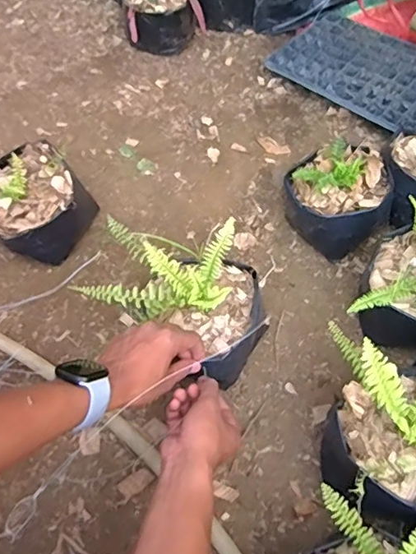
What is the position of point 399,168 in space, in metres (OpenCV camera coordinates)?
(0.305, -0.174, 0.783)

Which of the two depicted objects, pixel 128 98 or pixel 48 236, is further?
pixel 128 98

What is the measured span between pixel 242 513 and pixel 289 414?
13.9 centimetres

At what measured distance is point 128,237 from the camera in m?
0.688

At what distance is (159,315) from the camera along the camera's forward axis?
663mm

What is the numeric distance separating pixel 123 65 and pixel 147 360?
787mm

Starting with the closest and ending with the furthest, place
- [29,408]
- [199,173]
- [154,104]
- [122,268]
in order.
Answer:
[29,408] < [122,268] < [199,173] < [154,104]

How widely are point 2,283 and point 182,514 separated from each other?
19.87 inches

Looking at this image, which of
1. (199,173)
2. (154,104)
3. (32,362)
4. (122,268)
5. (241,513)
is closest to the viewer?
(241,513)

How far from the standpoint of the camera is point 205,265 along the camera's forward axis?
637 mm

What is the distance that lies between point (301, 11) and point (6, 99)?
2.310 feet

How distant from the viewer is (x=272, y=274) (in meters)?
0.847

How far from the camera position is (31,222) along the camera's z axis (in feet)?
2.479

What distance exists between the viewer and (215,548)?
643mm

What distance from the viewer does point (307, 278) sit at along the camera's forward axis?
0.838 m

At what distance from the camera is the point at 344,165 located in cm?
78.1

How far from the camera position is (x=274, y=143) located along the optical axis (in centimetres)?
99.0

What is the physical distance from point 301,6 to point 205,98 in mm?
364

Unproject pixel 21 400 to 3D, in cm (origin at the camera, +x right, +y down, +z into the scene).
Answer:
(-15.3, 10.0, 44.7)

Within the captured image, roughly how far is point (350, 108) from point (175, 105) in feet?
1.191

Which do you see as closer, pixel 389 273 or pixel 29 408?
pixel 29 408

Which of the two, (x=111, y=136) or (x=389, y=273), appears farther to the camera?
(x=111, y=136)

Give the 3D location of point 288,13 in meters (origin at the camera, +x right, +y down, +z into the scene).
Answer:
(0.193, -0.637, 1.170)
